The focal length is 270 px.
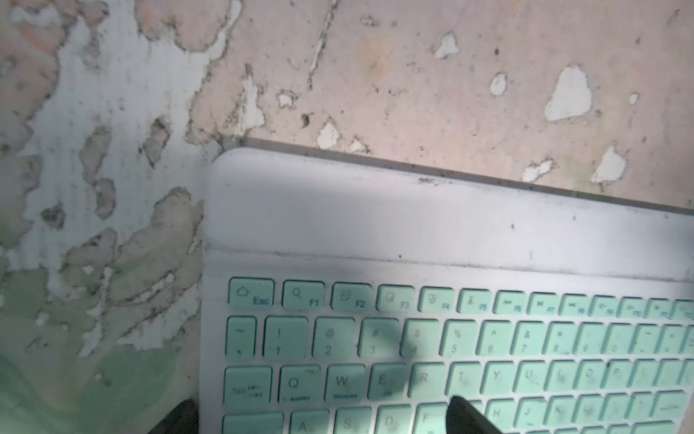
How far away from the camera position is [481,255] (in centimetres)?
10.8

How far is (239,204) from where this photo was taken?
8.3 centimetres

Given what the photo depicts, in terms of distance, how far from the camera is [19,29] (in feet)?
0.209

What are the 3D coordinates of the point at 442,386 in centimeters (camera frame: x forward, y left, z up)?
(10.9, -3.8, -6.3)

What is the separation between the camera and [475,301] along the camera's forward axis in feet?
0.358

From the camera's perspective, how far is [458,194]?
104 millimetres

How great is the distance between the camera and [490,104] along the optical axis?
10.2 cm

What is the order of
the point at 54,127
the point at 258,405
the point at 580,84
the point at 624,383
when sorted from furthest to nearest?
the point at 624,383
the point at 580,84
the point at 258,405
the point at 54,127

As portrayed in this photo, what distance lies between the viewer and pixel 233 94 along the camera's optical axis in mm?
78

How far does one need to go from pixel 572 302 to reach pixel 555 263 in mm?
20

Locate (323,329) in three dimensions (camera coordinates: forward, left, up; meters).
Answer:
(0.093, 0.009, -0.037)

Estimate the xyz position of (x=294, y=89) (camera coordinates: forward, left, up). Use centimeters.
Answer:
(8.3, 1.6, 3.5)

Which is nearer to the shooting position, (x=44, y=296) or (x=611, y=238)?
(x=44, y=296)

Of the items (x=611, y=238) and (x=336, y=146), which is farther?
(x=611, y=238)

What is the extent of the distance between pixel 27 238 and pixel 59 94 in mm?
37

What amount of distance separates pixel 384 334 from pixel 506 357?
0.057 metres

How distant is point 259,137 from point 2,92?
2.46 inches

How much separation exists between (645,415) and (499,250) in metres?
0.122

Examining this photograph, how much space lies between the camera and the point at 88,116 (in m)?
0.069

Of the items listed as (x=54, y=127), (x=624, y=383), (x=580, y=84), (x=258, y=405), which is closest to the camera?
(x=54, y=127)

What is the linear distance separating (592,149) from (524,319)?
67mm

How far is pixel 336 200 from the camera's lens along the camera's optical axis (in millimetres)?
92
